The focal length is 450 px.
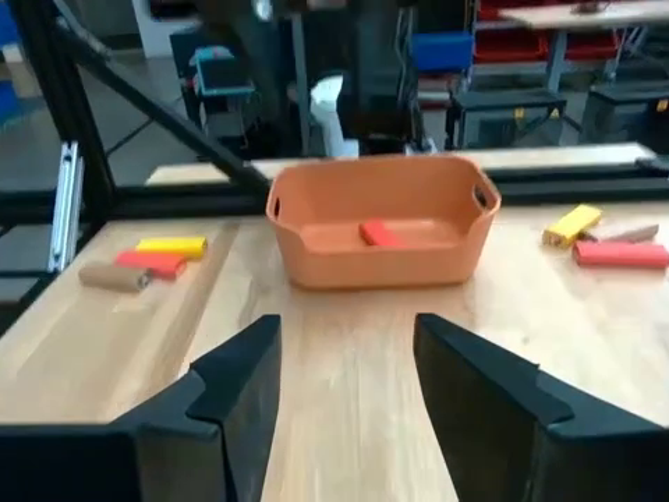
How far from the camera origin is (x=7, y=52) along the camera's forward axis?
151.59 inches

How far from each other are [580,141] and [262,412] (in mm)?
2453

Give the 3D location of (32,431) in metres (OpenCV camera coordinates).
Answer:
(-0.024, 0.014, 0.034)

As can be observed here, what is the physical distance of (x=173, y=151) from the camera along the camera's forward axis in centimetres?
322.6

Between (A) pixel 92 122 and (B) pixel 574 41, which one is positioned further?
(B) pixel 574 41

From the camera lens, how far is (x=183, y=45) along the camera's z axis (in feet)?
7.616

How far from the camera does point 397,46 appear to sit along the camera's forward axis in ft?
1.519

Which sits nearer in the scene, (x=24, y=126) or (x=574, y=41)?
(x=574, y=41)

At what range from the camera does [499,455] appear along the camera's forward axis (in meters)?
0.070

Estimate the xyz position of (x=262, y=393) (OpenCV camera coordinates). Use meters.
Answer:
(-0.013, 0.025, 0.079)

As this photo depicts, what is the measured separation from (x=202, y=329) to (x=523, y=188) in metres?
0.400

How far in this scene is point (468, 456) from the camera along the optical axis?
0.260ft

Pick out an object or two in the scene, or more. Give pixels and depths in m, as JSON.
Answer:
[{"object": "red block", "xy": [379, 232], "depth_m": 0.483}]

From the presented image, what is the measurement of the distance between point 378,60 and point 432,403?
433 millimetres

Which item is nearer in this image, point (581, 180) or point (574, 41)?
point (581, 180)

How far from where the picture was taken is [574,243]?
0.454 m

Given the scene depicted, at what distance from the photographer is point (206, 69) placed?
2305 millimetres

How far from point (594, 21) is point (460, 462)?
3.037 metres
